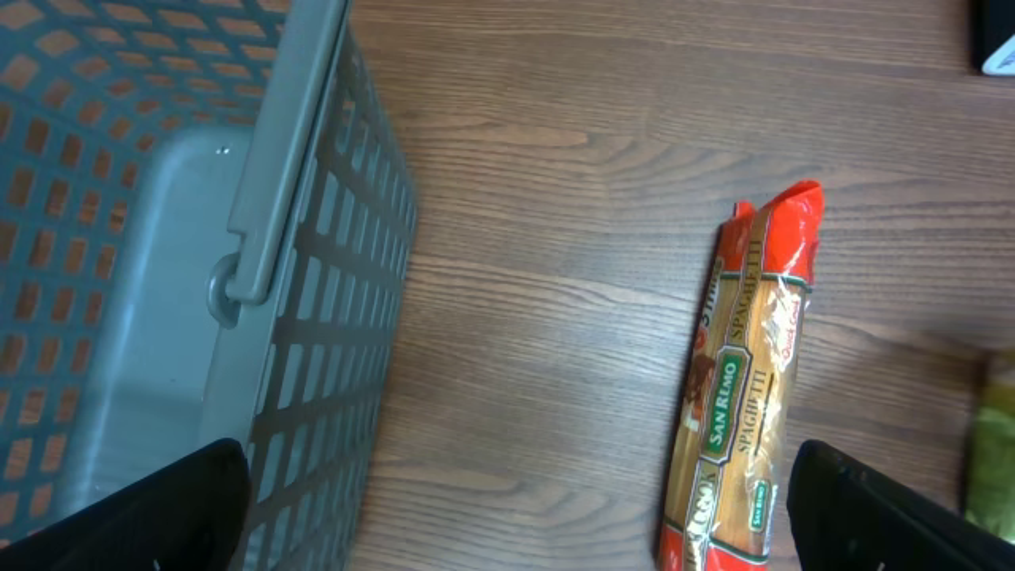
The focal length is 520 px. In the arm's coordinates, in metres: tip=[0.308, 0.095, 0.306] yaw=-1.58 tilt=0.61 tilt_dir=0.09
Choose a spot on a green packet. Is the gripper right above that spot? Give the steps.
Green packet: pixel (992, 454)
Where the gripper would land: (538, 390)
Gap right in the picture ≈ 0.315 m
Gap up in the picture ≈ -0.040 m
Picture right, in the arm's axes = (cos(yaw), sin(yaw)) = (cos(-1.58), sin(-1.58)) = (-0.009, -1.000)
Picture up, in the arm's axes = (-sin(yaw), cos(yaw)) = (1.000, -0.009)
Move = gap right × picture right + gap up × picture up = 0.315 × (-0.009, -1.000) + (-0.040) × (1.000, -0.009) = (-0.043, -0.315) m
Target = tip + move = (0.308, 0.095) + (-0.043, -0.315) = (0.265, -0.220) m
Length of the move = √((-0.043)² + (-0.315)²) = 0.318 m
Lined up (within 0.02 m)? 0.318 ≥ 0.02, so no
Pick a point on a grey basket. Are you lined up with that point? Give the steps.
Grey basket: pixel (210, 206)
Where the gripper would land: (538, 390)
Gap right in the picture ≈ -0.282 m
Gap up in the picture ≈ 0.153 m
Picture right, in the arm's axes = (cos(yaw), sin(yaw)) = (cos(-1.58), sin(-1.58)) = (-0.009, -1.000)
Picture up, in the arm's axes = (-sin(yaw), cos(yaw)) = (1.000, -0.009)
Move = gap right × picture right + gap up × picture up = -0.282 × (-0.009, -1.000) + 0.153 × (1.000, -0.009) = (0.156, 0.281) m
Target = tip + move = (0.308, 0.095) + (0.156, 0.281) = (0.464, 0.376) m
Length of the move = √(0.156² + 0.281²) = 0.321 m
Lined up (within 0.02 m)? 0.321 ≥ 0.02, so no
